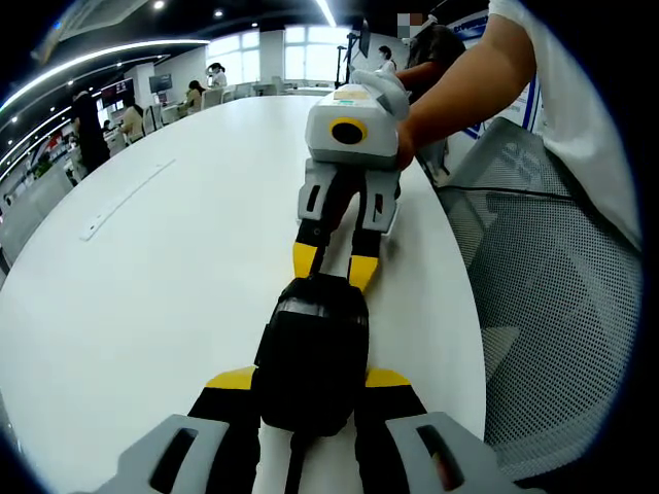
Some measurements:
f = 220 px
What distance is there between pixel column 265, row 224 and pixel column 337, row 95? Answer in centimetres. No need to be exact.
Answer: Looks like 16 cm.
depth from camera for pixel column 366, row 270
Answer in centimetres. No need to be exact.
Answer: Close to 18 cm.
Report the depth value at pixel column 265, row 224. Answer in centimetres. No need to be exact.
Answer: It's 25 cm away.
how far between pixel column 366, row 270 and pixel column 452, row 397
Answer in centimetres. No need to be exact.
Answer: Best guess: 14 cm.
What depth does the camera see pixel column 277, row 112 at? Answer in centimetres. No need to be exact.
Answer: The camera is 72 cm from pixel column 277, row 112.
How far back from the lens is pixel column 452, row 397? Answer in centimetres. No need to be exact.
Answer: 13 cm or so.
